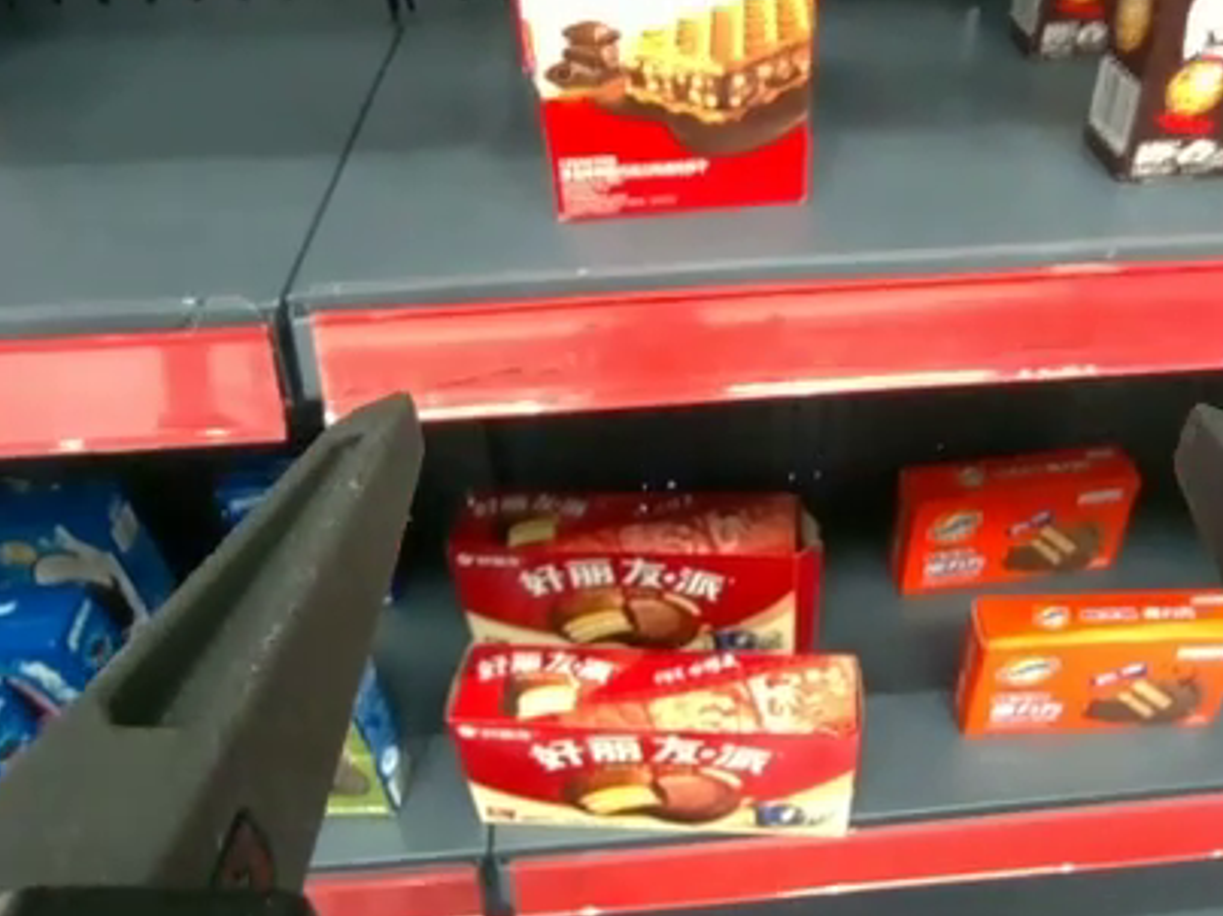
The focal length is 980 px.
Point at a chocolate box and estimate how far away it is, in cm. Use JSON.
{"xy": [663, 571], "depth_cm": 65.0}
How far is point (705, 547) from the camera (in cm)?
63.9
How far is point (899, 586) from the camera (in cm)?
73.8
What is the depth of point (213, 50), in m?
0.515
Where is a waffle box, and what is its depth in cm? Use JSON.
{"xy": [663, 1], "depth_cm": 34.4}
